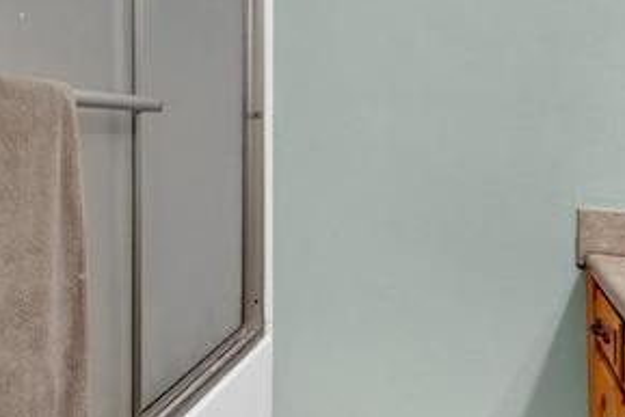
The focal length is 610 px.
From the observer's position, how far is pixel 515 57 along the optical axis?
1.71m

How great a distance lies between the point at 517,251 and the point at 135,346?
41.6 inches

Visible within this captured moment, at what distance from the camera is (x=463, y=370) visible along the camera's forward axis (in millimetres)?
1819

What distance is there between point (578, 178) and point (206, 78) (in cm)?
98

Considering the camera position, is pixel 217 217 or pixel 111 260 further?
pixel 217 217

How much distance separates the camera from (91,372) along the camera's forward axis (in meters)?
1.05

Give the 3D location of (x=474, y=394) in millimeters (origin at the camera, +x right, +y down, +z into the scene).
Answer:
(419, 500, 1820)

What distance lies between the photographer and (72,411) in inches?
34.8

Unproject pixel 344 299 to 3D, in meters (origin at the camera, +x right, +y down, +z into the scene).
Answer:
(0.08, 0.26, 1.88)

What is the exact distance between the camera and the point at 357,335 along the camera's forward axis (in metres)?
1.88

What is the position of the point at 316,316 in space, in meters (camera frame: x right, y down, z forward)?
(0.00, 0.32, 1.90)

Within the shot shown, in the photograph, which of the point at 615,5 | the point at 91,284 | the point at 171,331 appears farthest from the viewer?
the point at 615,5

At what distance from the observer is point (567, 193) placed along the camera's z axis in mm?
1714

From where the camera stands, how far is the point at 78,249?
0.87 meters

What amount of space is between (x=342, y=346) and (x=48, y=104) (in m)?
1.31

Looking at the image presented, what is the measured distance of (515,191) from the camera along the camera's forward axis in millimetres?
1742

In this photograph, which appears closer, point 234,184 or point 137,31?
point 137,31

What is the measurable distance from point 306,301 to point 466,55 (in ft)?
2.76

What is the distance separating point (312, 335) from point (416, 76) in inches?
32.4

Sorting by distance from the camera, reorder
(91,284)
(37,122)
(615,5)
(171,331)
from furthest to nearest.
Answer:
(615,5) > (171,331) > (91,284) > (37,122)

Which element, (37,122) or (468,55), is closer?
(37,122)

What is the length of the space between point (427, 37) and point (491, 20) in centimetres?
17

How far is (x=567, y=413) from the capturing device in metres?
1.79
